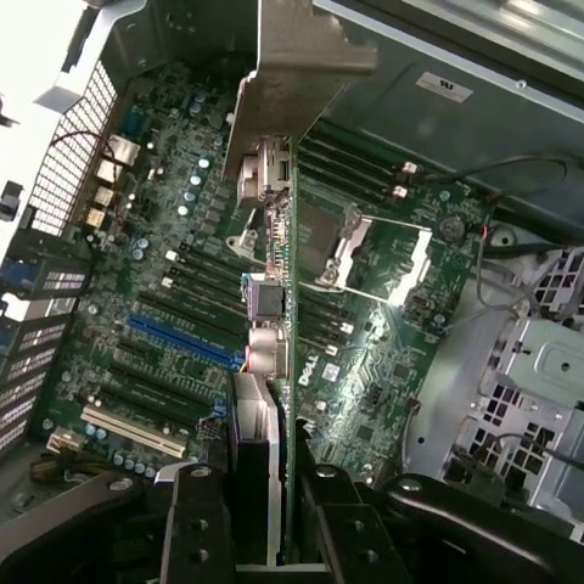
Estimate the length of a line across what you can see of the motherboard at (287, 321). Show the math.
Physical span ≈ 29.2 cm
Endpoints: (90, 248), (425, 373)
Span in pixels = √((425 - 90)² + (373 - 248)²) = 358 px
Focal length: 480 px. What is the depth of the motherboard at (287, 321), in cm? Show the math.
Distance from the camera = focal length · physical span / span in pixels = 480 · 29.2 / 358 = 39.2 cm
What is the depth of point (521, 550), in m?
0.079
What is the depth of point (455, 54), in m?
0.240
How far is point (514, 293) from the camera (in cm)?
40.6
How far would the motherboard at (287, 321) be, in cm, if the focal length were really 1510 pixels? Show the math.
Distance from the camera = focal length · physical span / span in pixels = 1510 · 29.2 / 358 = 123.2 cm
